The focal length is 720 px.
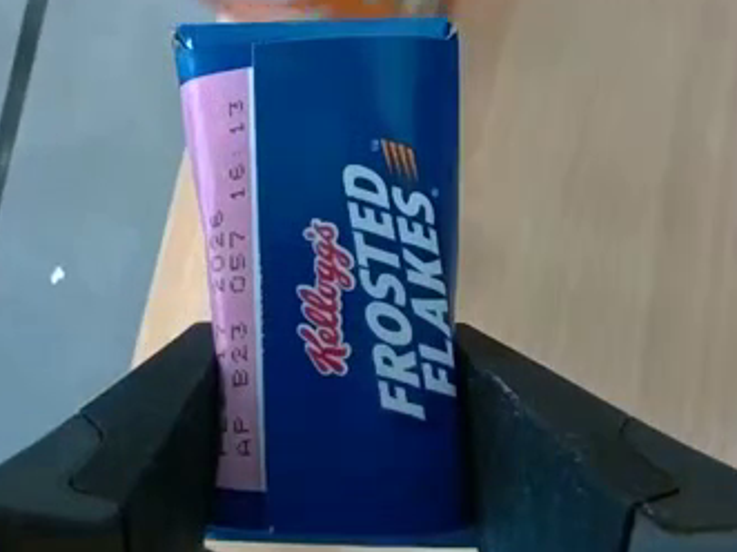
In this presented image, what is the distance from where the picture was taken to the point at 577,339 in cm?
21.2

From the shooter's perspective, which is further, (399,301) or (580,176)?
(580,176)

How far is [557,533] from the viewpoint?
0.074 m

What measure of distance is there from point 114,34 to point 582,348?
63.46 inches

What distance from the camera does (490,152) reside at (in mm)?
221

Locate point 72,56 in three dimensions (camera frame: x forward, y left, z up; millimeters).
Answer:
(1625, 709, 525)

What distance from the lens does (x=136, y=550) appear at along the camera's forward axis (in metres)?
0.061

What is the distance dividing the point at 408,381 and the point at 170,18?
5.242 feet

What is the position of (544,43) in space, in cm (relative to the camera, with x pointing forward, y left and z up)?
(21.6, -5.1, 6.8)

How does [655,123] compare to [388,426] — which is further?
[655,123]

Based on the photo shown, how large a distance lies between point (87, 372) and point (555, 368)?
1541 millimetres

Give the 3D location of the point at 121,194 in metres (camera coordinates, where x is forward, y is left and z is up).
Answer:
(1.552, 0.554, 0.181)

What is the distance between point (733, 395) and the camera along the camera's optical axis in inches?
7.81

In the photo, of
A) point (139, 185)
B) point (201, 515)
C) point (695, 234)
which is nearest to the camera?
point (201, 515)

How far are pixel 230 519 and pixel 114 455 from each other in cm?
3.1

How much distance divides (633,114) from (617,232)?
0.033 m

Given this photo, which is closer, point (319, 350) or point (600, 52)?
point (319, 350)

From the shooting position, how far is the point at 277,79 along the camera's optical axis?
0.090 meters

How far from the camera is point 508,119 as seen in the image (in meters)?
0.219

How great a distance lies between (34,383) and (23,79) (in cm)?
75.7

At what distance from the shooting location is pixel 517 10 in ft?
0.717

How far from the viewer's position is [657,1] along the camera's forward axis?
205 millimetres

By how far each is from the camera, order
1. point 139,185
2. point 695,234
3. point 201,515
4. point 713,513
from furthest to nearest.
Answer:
point 139,185 → point 695,234 → point 201,515 → point 713,513
